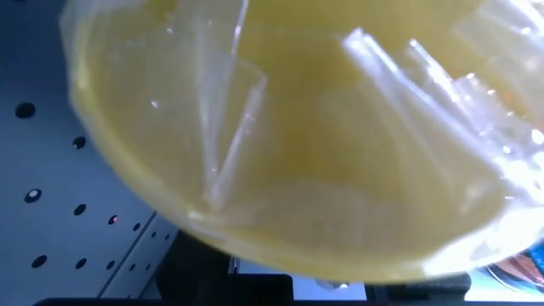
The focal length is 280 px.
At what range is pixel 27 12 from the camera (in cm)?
7.9

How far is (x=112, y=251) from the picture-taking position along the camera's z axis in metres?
0.16

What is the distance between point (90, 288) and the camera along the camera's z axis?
6.23 inches

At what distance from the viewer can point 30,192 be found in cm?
10.1

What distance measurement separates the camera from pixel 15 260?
10.8 cm

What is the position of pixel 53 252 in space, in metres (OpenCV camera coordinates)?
(-0.097, 0.042, 0.123)

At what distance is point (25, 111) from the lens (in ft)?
0.29

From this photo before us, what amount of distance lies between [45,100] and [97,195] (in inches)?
2.14

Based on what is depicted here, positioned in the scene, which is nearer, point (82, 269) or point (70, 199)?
point (70, 199)

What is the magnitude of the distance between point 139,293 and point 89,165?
0.14 m

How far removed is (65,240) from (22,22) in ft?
0.30

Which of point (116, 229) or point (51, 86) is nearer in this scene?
point (51, 86)

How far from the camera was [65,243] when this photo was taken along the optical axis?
0.418 ft

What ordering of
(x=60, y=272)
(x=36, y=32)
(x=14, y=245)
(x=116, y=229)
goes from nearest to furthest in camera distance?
(x=36, y=32)
(x=14, y=245)
(x=60, y=272)
(x=116, y=229)

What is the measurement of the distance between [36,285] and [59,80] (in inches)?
3.70

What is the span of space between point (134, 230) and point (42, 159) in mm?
85

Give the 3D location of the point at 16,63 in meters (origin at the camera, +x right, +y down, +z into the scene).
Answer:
(-0.075, -0.028, 0.081)

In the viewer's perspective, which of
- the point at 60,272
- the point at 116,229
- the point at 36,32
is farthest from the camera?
the point at 116,229

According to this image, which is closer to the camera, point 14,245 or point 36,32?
point 36,32

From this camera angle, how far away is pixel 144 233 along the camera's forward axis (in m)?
0.18

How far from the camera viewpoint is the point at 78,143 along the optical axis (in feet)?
0.36

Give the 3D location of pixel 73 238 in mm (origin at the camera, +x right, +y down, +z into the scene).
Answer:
(-93, 38, 130)
